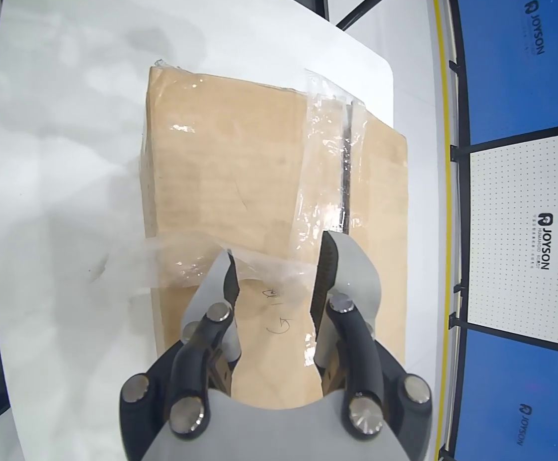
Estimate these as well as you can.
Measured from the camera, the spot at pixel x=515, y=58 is 1.5 meters away.
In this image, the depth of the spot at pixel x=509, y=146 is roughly 1.7 meters.
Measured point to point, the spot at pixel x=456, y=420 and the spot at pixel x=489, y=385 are 0.5 meters apart.
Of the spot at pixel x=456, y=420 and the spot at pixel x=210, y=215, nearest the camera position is the spot at pixel x=210, y=215.
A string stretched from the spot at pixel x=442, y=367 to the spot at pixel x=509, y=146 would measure 1.9 meters.
